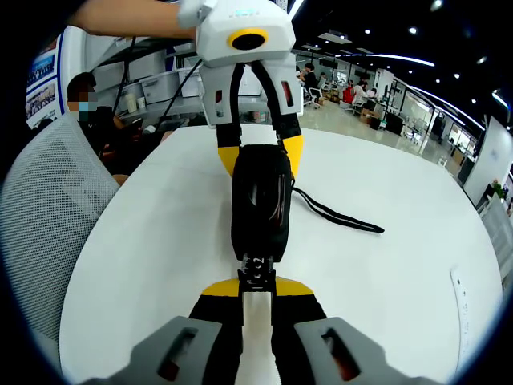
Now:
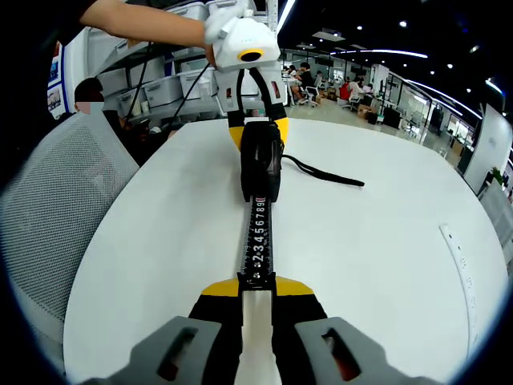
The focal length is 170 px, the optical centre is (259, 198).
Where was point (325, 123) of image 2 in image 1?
[335, 136]
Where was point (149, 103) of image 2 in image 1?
[146, 99]
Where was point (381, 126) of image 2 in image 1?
[383, 132]
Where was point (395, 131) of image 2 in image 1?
[397, 137]
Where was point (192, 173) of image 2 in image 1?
[175, 205]
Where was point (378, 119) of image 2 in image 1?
[381, 124]
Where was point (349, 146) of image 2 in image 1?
[364, 168]
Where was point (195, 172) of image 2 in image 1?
[178, 202]
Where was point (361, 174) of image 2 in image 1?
[378, 211]
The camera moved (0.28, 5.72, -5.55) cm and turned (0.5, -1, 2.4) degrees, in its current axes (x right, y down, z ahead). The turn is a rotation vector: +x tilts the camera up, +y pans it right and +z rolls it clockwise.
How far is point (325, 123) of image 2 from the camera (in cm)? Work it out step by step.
In image 1: (335, 136)
Lens distortion: too large to triangulate
Depth by eye ≈ 46.7 cm
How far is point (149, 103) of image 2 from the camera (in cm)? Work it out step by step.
In image 1: (146, 99)
Lens distortion: too large to triangulate
Depth by eye ≈ 102.7 cm
